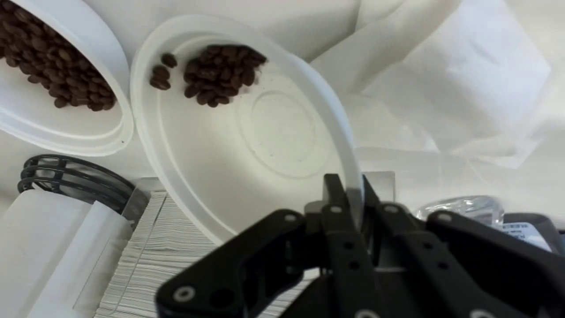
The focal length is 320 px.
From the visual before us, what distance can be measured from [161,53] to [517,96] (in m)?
0.209

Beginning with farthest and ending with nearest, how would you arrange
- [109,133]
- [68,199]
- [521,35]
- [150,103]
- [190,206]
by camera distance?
[68,199], [109,133], [190,206], [150,103], [521,35]

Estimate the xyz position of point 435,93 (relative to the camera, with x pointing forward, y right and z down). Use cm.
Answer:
(19.6, 9.1, -4.1)

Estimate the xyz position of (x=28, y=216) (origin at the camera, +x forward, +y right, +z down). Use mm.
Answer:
(368, -291, 63)

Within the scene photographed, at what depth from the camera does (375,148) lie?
280 mm

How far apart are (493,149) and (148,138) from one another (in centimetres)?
25.7

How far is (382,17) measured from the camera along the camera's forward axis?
18.2 centimetres

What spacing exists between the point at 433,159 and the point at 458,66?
0.388 feet

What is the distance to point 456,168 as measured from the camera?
0.283 metres

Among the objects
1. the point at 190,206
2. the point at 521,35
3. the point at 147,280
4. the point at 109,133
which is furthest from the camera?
the point at 147,280

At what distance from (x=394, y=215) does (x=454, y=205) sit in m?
0.239

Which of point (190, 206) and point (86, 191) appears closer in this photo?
point (190, 206)

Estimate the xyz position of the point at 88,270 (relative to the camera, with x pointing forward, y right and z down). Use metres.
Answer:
(0.357, -0.216, 0.121)

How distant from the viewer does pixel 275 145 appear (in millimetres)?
220

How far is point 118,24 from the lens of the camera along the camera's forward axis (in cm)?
22.6

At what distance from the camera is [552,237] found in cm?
30.9

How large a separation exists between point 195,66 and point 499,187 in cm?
27.9

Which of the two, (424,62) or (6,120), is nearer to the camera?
(424,62)

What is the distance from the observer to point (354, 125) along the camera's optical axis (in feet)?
0.795

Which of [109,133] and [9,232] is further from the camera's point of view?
[9,232]

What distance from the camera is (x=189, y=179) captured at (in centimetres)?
23.2

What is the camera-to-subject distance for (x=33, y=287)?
32.6 centimetres

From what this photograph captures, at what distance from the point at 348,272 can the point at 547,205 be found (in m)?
0.313
